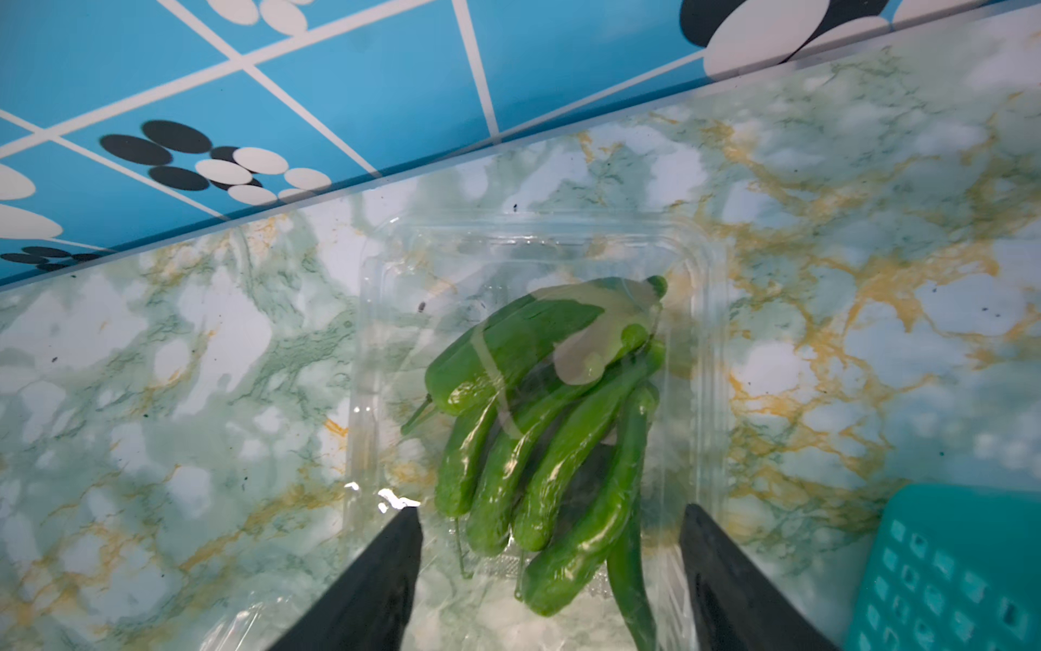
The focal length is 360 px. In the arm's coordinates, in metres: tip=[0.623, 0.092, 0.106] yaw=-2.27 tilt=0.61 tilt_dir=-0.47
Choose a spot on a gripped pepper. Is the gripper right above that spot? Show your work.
Gripped pepper: at (457, 476)
Spot straight below the gripper: (559, 476)
Gap right in the image ≈ -0.042 m
Gap up in the image ≈ -0.003 m
Image right, in the arm's axes = (cos(yaw), sin(yaw)) = (cos(-2.27), sin(-2.27)) = (-0.644, -0.765)
Image up, in the arm's axes = (-sin(yaw), cos(yaw)) = (0.765, -0.644)
Move = gap right × image right + gap up × image up = -0.042 × (-0.644, -0.765) + (-0.003) × (0.765, -0.644) = (0.025, 0.034) m
New position = tip + move = (0.623, 0.092) + (0.025, 0.034) = (0.648, 0.126) m
Length of the move = √(0.025² + 0.034²) = 0.042 m
Lined up (within 0.02 m)? 0.042 ≥ 0.02, so no
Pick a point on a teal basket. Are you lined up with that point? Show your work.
Teal basket: at (952, 579)
Spot straight below the gripper: (559, 476)
Gap right in the image ≈ 0.116 m
Gap up in the image ≈ -0.018 m
Image right, in the arm's axes = (cos(yaw), sin(yaw)) = (cos(-2.27), sin(-2.27)) = (-0.644, -0.765)
Image up, in the arm's axes = (-sin(yaw), cos(yaw)) = (0.765, -0.644)
Move = gap right × image right + gap up × image up = 0.116 × (-0.644, -0.765) + (-0.018) × (0.765, -0.644) = (-0.088, -0.077) m
New position = tip + move = (0.623, 0.092) + (-0.088, -0.077) = (0.535, 0.015) m
Length of the move = √((-0.088)² + (-0.077)²) = 0.117 m
Lined up (within 0.02 m)? 0.117 ≥ 0.02, so no
